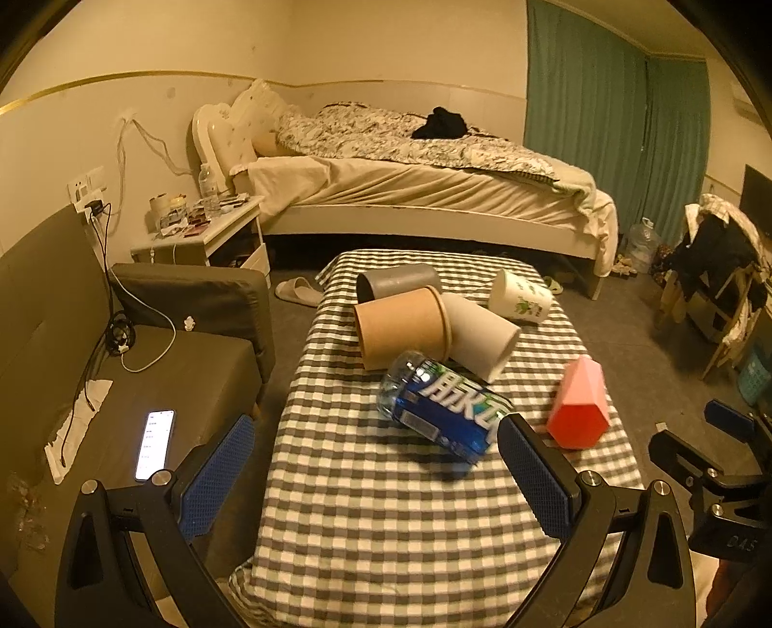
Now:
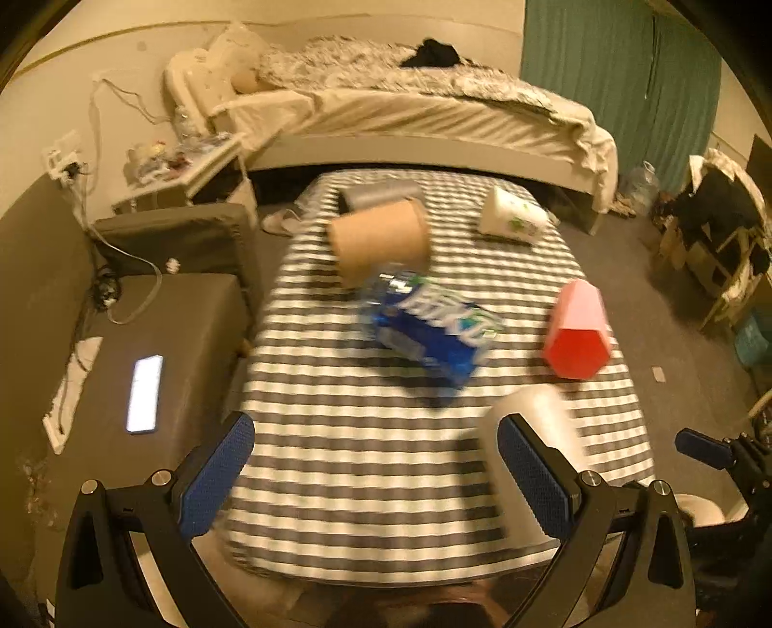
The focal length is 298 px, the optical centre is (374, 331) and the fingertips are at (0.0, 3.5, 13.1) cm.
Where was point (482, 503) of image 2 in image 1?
[490, 563]
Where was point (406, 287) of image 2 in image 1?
[424, 375]
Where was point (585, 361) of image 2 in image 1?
[585, 432]
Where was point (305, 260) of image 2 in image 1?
[327, 340]
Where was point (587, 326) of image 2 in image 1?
[588, 400]
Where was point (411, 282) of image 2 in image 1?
[430, 371]
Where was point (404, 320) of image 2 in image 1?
[422, 405]
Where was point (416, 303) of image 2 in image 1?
[434, 390]
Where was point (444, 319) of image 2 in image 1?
[459, 405]
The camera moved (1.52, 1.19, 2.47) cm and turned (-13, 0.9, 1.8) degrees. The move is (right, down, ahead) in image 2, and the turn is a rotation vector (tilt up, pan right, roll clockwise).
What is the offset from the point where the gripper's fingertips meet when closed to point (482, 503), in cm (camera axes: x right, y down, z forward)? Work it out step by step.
In image 1: (490, 563)
Lens distortion: too large to triangulate
Depth by eye ≈ 18.1 cm
Right of the camera ≈ 7.8 cm
Down from the camera ≈ 12.6 cm
Offset = (right, down, depth) - fingertips = (7.8, 12.6, 18.1) - (0.0, 3.5, 13.1) = (7.8, 9.1, 5.0) cm
Would closing now pinch that exact spot? no
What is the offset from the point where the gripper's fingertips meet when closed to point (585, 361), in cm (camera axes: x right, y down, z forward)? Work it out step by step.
In image 1: (585, 432)
Lens distortion: too large to triangulate
Depth by eye ≈ 21.3 cm
Right of the camera ≈ 18.5 cm
Down from the camera ≈ 2.6 cm
Offset = (right, down, depth) - fingertips = (18.5, 2.6, 21.3) - (0.0, 3.5, 13.1) = (18.5, -0.9, 8.2) cm
Would closing now pinch that exact spot? no
